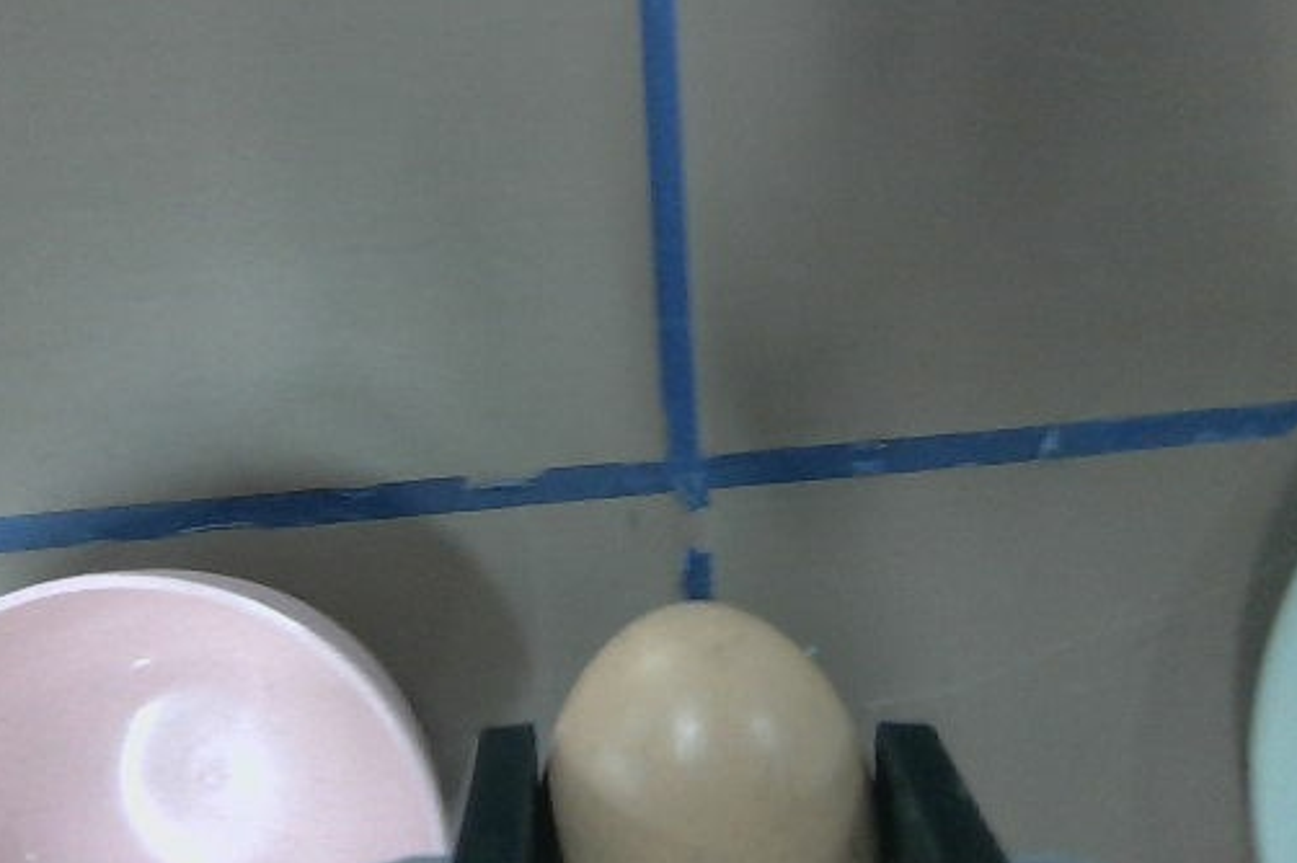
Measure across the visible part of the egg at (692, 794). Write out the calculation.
Real size ≈ 3.9 cm
Edges: (551, 794), (869, 794)
Apparent size = 869 - 551 = 318 px
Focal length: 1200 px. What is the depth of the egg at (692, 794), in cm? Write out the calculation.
Depth = focal length · real size / apparent size = 1200 · 3.9 / 318 = 14.7 cm
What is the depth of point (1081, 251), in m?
0.35
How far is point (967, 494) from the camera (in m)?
0.35
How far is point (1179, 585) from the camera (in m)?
0.35
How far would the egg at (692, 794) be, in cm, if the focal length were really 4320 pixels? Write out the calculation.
Depth = focal length · real size / apparent size = 4320 · 3.9 / 318 = 53.0 cm
